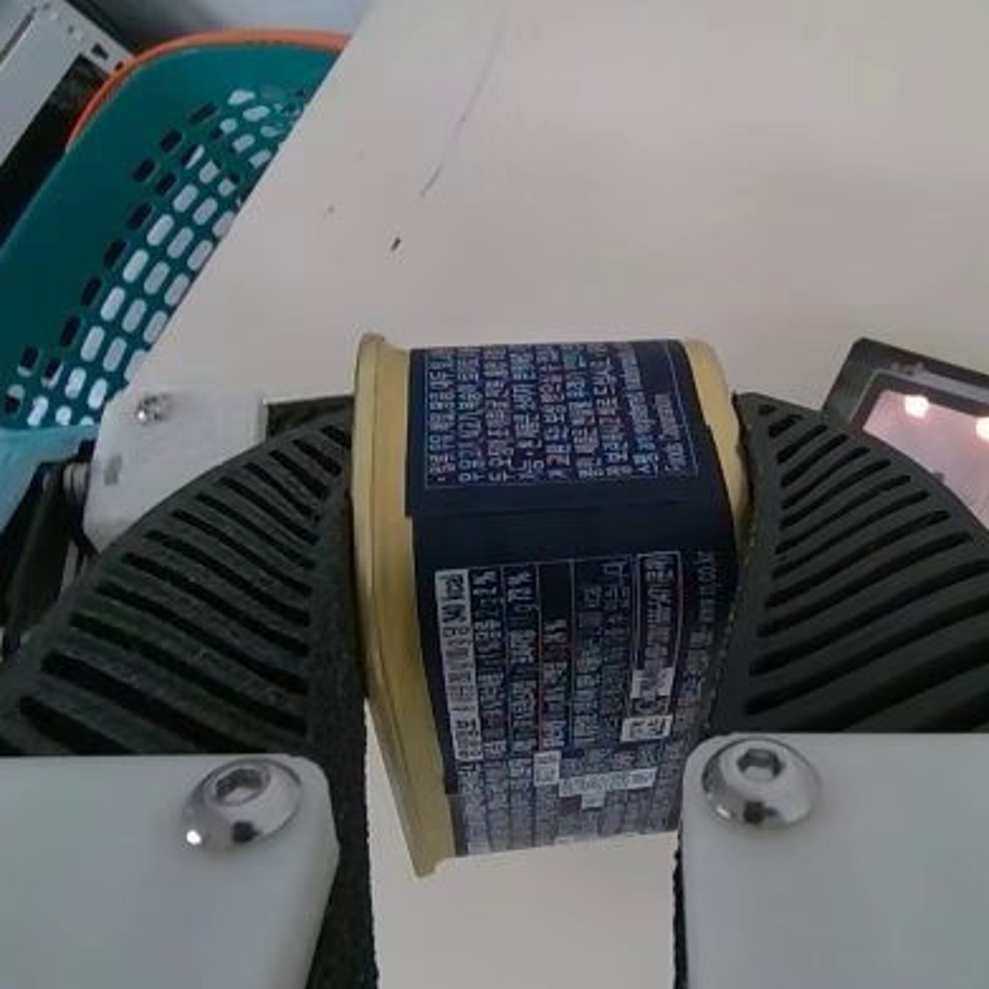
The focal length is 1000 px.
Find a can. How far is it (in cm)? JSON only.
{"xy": [552, 489], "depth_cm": 10.8}
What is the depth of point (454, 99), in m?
0.488
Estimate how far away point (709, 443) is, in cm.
11.4
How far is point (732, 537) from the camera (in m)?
0.109
